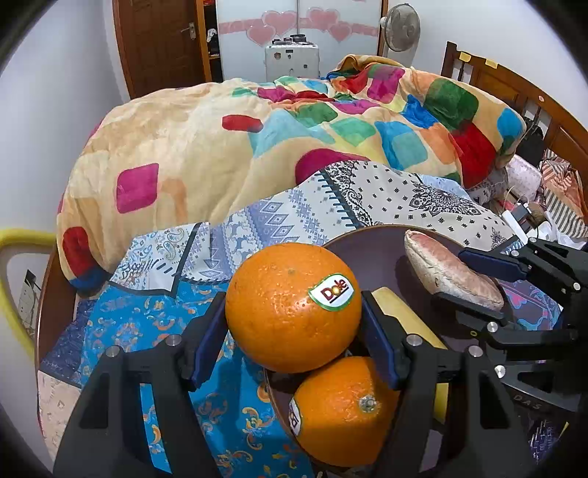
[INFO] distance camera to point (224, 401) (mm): 113
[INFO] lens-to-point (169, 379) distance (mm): 52
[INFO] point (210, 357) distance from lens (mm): 76
